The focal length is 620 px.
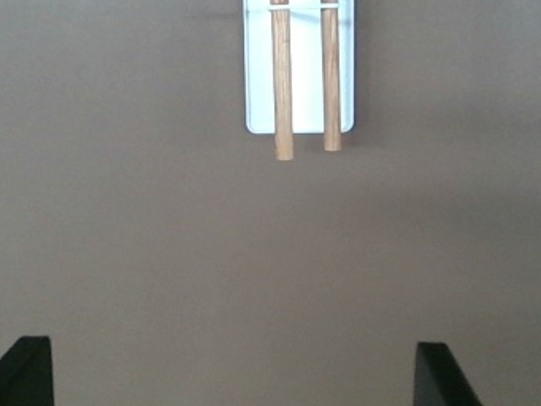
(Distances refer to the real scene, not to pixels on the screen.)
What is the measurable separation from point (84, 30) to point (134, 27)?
0.162ft

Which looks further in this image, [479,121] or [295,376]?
[295,376]

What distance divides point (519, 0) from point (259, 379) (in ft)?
1.562

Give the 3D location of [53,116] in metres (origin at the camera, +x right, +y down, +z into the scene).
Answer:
(-0.221, -0.088, 0.619)

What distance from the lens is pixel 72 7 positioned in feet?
1.928

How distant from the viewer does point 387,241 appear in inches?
25.34

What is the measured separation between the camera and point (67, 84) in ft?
1.999

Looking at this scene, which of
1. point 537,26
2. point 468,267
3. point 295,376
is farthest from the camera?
point 295,376

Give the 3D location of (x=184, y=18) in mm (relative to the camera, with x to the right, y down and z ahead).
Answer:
(-84, -181, 587)

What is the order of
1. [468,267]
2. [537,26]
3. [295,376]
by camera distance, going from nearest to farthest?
[537,26]
[468,267]
[295,376]

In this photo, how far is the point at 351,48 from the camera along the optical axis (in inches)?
23.02

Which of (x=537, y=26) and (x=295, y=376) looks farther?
(x=295, y=376)

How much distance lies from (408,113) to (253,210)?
0.609 feet

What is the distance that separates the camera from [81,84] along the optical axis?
60.9cm

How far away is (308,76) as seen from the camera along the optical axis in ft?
1.867

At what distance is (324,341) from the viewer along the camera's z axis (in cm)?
67.8

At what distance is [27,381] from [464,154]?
543 millimetres

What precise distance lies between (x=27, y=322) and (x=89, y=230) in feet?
0.426

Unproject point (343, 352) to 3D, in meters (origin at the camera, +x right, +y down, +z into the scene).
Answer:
(0.079, 0.160, 0.680)

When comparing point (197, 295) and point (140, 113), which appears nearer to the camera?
point (140, 113)

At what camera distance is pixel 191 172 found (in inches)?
24.81

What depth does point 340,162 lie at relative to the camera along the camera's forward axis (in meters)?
0.622

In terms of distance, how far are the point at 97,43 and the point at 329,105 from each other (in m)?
0.247
